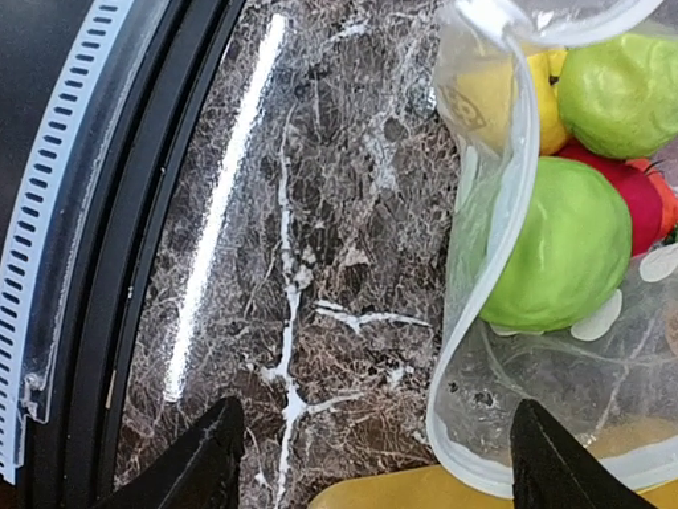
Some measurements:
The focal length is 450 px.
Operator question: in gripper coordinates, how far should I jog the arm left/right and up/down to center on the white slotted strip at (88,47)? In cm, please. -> 22.0 cm left; 6.6 cm up.
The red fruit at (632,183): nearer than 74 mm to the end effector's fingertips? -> No.
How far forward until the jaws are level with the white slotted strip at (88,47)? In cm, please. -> 24.0 cm.
